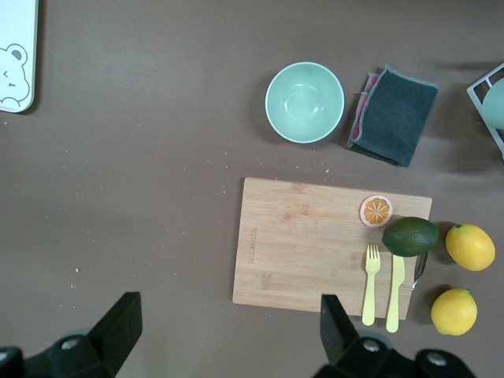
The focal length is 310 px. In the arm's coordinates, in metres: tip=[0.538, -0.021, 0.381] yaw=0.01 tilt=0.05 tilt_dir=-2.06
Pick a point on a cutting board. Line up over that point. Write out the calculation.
Cutting board: pixel (303, 238)
Spot straight below the gripper: (250, 190)
Offset right in the image: about 0.092 m
Offset up in the image: about -0.085 m
Image right, in the arm's axes = (cos(yaw), sin(yaw)) = (cos(0.01), sin(0.01)) = (1.000, 0.010)
Image up, in the arm's axes = (-sin(yaw), cos(yaw)) = (-0.010, 1.000)
Move = offset right * image right + offset up * image up = 0.092 * (1.000, 0.010) + (-0.085) * (-0.010, 1.000) = (0.093, -0.084) m
New position = tip + move = (0.538, -0.021) + (0.093, -0.084) = (0.631, -0.105) m
Distance to move = sqrt(0.093^2 + (-0.084)^2) = 0.125 m
Lined up before moving (within 0.02 m)? 0.125 >= 0.02, so no
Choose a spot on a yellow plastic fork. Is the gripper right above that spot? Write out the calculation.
Yellow plastic fork: pixel (372, 252)
Spot straight below the gripper: (250, 190)
Offset right in the image: about 0.212 m
Offset up in the image: about -0.109 m
Image right, in the arm's axes = (cos(yaw), sin(yaw)) = (cos(0.01), sin(0.01)) = (1.000, 0.010)
Image up, in the arm's axes = (-sin(yaw), cos(yaw)) = (-0.010, 1.000)
Move = offset right * image right + offset up * image up = 0.212 * (1.000, 0.010) + (-0.109) * (-0.010, 1.000) = (0.213, -0.107) m
New position = tip + move = (0.538, -0.021) + (0.213, -0.107) = (0.751, -0.128) m
Distance to move = sqrt(0.213^2 + (-0.107)^2) = 0.238 m
Lined up (within 0.02 m)? 0.238 >= 0.02, so no
